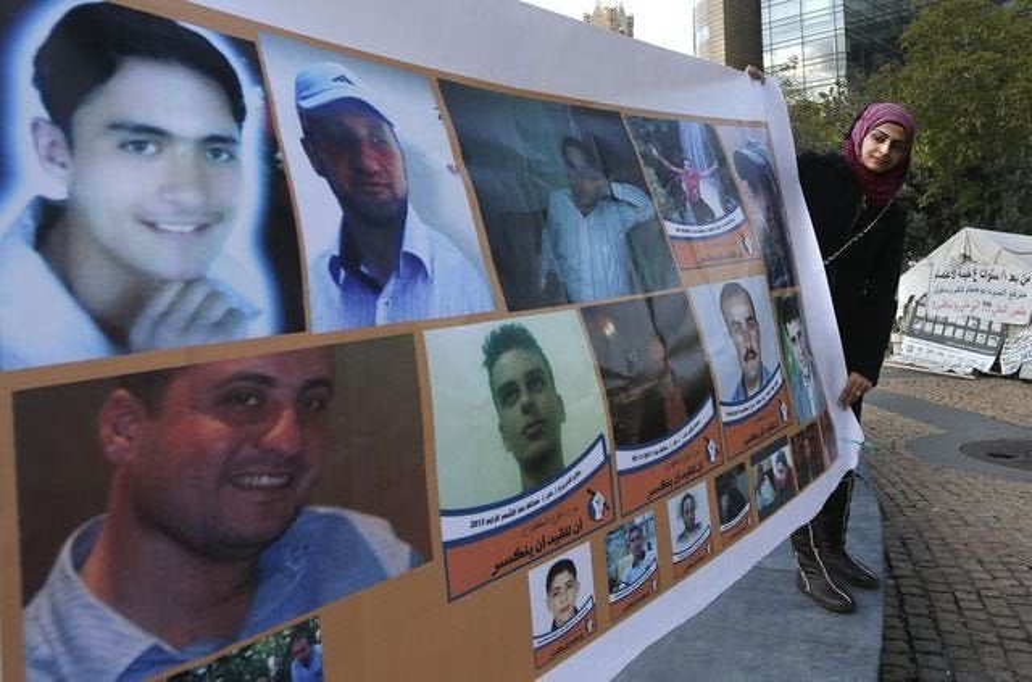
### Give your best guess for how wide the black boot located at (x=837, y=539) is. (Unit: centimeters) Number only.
8.9

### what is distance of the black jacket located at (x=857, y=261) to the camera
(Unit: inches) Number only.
154.0

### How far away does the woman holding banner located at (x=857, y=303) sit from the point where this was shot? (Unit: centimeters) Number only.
393.0

